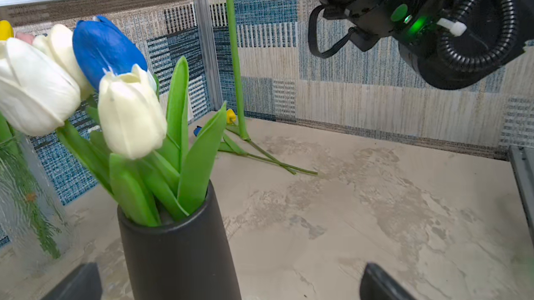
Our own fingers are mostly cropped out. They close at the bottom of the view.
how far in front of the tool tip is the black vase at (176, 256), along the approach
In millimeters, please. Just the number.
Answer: 68
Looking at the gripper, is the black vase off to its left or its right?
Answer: left
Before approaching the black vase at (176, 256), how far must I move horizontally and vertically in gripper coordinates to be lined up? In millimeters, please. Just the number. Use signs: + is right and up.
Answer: (-32, -73)
